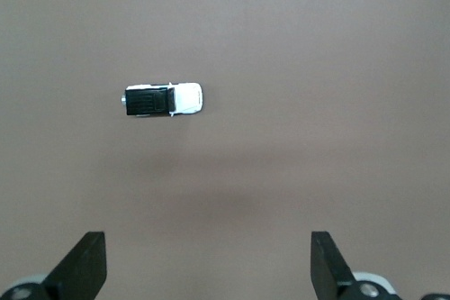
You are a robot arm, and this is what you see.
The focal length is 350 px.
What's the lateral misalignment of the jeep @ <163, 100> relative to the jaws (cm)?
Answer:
10.2 cm left
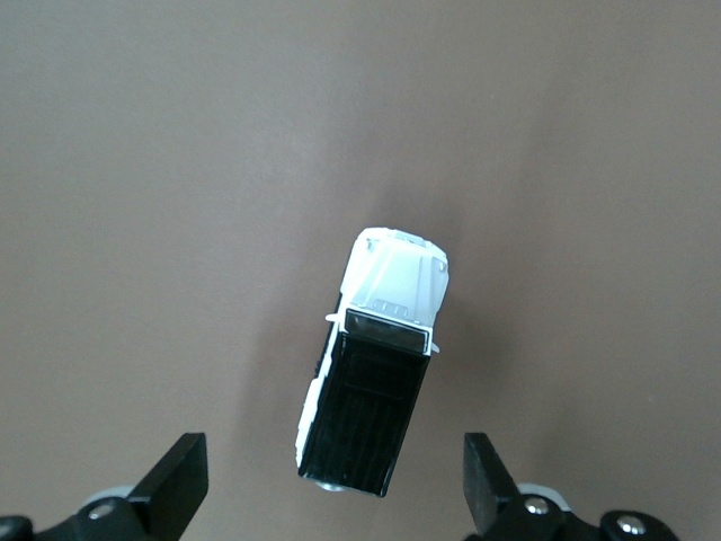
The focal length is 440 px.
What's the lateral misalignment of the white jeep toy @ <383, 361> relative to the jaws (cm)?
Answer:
1.9 cm right
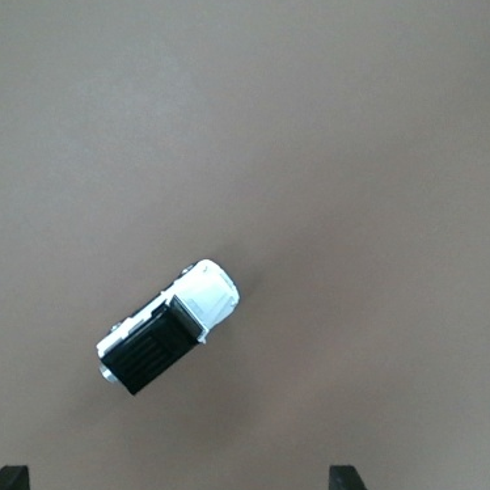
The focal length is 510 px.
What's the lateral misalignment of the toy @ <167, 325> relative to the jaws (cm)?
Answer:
2.7 cm left
